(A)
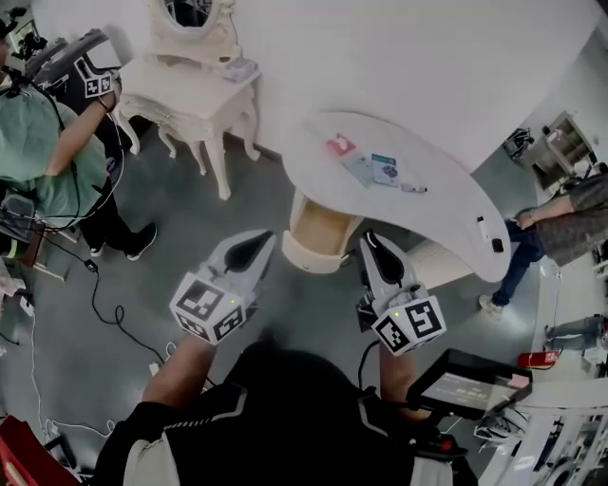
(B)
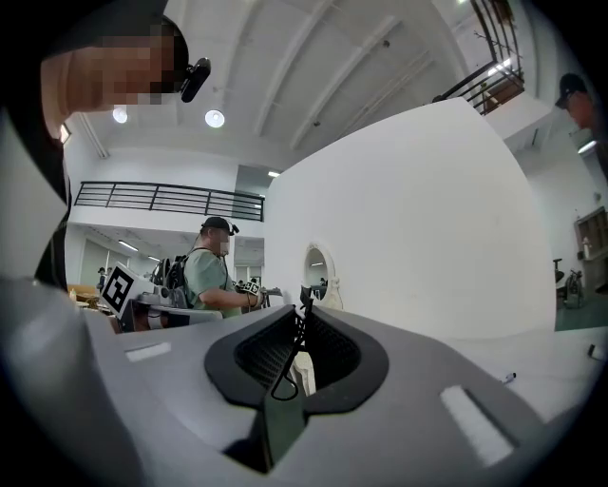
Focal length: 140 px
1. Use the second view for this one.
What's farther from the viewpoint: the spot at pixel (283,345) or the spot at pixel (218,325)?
The spot at pixel (283,345)
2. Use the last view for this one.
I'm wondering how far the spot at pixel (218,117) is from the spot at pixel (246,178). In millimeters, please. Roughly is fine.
Approximately 2054 mm
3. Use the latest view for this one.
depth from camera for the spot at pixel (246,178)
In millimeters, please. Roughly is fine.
Approximately 4376 mm
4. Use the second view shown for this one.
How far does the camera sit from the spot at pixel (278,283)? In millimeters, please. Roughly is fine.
Approximately 2493 mm
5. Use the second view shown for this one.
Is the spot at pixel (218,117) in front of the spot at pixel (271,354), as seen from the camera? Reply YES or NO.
NO
